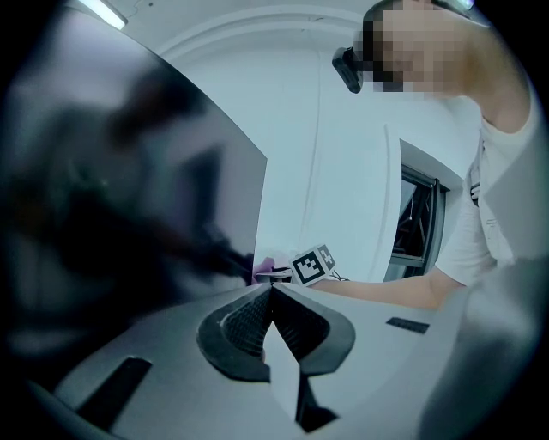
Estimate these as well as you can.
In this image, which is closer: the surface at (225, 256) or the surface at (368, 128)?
the surface at (225, 256)
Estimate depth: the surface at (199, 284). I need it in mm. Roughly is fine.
169 mm
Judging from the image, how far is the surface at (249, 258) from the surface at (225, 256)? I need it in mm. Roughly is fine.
103 mm
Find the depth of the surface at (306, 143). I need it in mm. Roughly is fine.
773 mm
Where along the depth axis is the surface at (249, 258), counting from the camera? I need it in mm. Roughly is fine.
319 mm
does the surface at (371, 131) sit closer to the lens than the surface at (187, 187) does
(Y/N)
N
